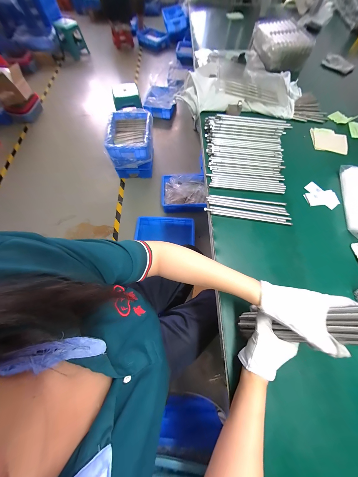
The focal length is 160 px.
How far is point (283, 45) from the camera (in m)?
0.659
